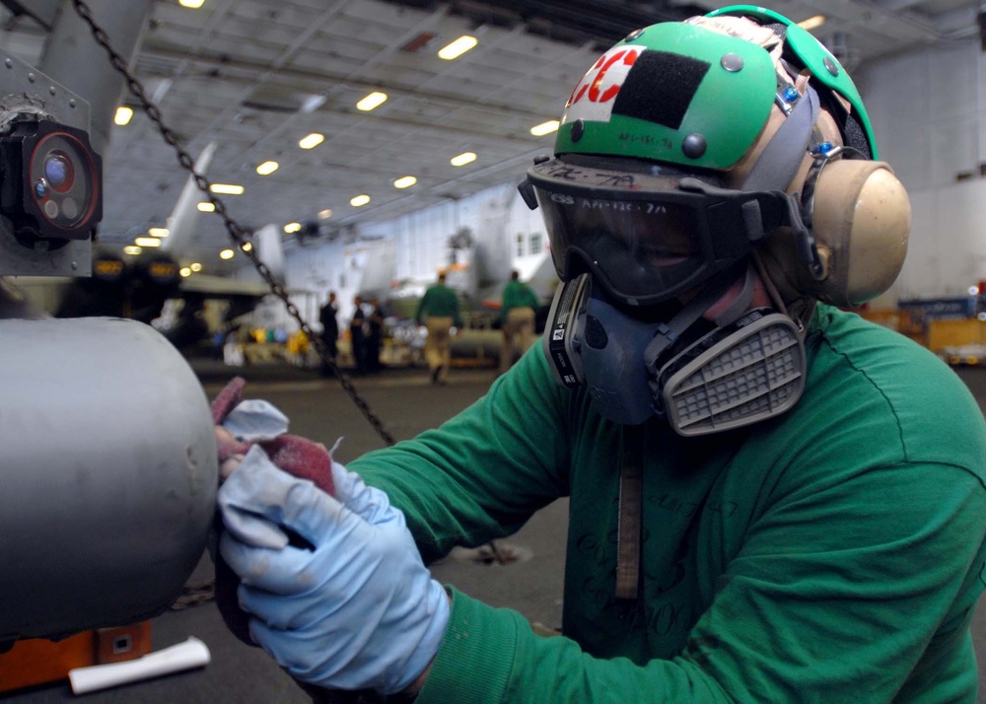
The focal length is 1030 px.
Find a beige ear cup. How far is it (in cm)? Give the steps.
Position in the image: (858, 232)
Edges: (848, 307), (866, 161)
Apparent span = sqrt((866 - 848)^2 + (307 - 161)^2) = 147 px
Physical span ≈ 10.2 cm
Depth = focal length * physical span / apparent span = 1030 * 10.2 / 147 = 71.5 cm
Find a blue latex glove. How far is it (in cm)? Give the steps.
Position in the image: (331, 582)
Edges: (235, 471), (418, 674)
Apparent span = sqrt((418 - 235)^2 + (674 - 471)^2) = 273 px
Physical span ≈ 15.8 cm
Depth = focal length * physical span / apparent span = 1030 * 15.8 / 273 = 59.6 cm
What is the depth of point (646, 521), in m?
0.803
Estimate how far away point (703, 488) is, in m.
0.775
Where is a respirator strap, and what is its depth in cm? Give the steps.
Position in the image: (630, 512)
Edges: (626, 598), (634, 425)
Apparent span = sqrt((634 - 626)^2 + (598 - 425)^2) = 173 px
Physical span ≈ 13.7 cm
Depth = focal length * physical span / apparent span = 1030 * 13.7 / 173 = 81.6 cm
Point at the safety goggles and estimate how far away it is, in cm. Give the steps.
Position in the image: (647, 224)
Edges: (528, 206), (801, 226)
Apparent span = sqrt((801 - 528)^2 + (226 - 206)^2) = 274 px
Physical span ≈ 19.7 cm
Depth = focal length * physical span / apparent span = 1030 * 19.7 / 274 = 74.1 cm
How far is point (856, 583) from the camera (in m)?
0.632
